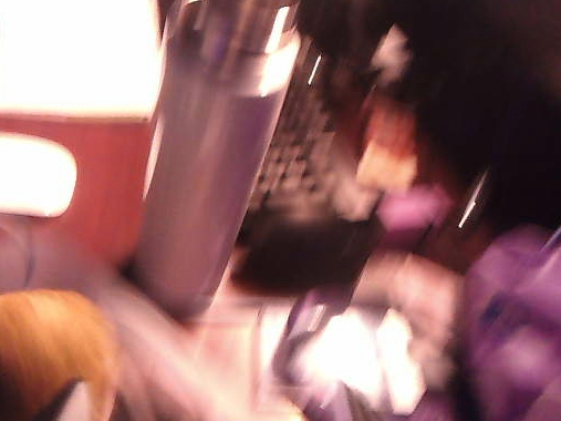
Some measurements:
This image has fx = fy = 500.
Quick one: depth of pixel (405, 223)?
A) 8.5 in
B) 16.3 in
B
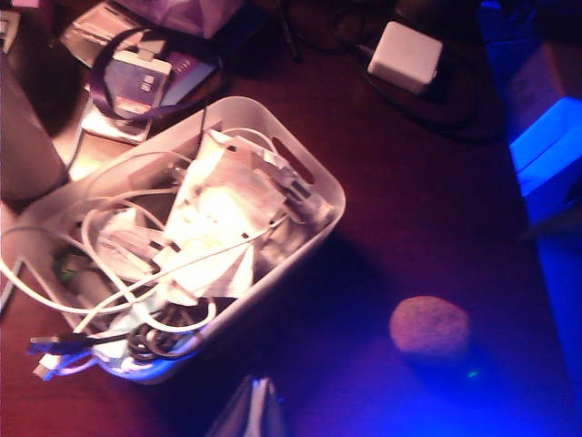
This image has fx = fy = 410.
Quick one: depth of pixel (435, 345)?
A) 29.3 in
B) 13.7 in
B
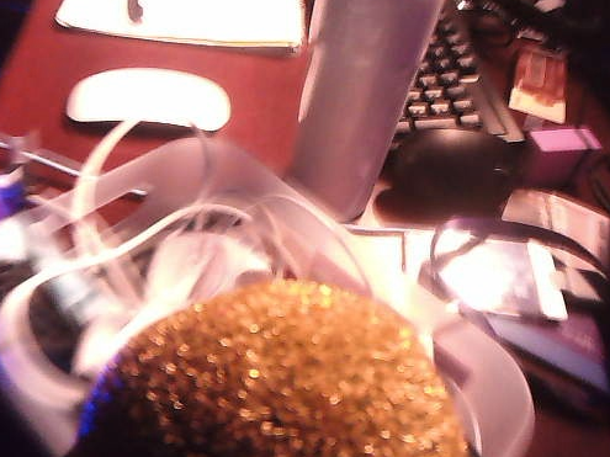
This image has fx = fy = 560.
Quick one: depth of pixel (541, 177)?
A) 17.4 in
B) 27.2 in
A
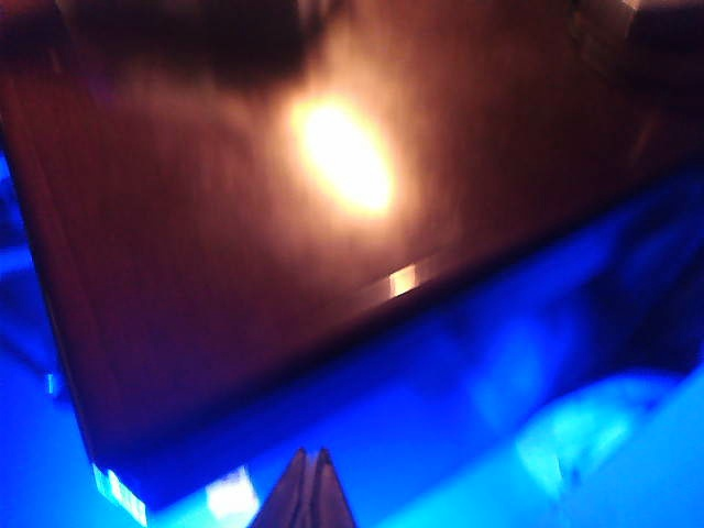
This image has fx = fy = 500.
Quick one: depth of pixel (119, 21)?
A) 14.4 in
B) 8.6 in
A
